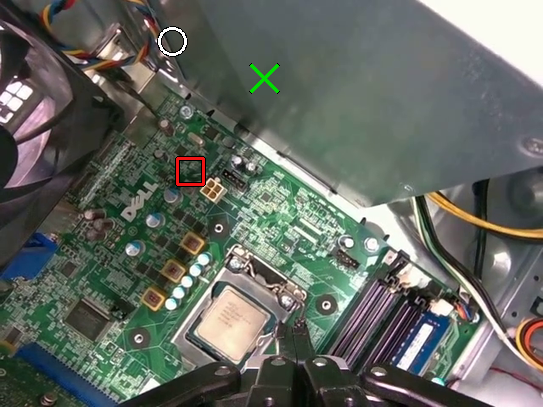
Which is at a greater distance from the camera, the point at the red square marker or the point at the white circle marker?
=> The point at the red square marker.
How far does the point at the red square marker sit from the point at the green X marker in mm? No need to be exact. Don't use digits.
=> Eighty-seven millimetres.
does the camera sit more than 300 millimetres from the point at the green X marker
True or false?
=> False.
